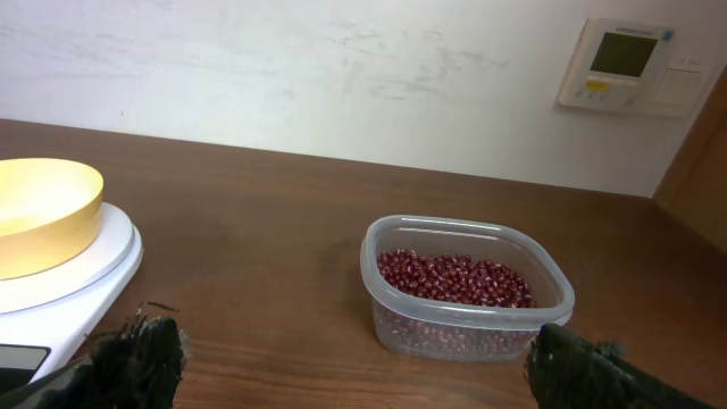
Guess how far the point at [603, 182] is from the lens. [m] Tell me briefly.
That's 0.651m.

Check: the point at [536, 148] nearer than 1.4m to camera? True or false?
True

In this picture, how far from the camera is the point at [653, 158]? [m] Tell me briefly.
Around 0.629m.

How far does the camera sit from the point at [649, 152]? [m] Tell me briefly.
Maybe 0.624m.

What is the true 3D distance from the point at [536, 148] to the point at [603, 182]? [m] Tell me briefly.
Around 0.150m, point to point.

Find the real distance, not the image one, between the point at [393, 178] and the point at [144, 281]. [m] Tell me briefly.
Roughly 0.372m in a straight line.

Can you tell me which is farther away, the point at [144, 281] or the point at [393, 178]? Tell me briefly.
It's the point at [393, 178].

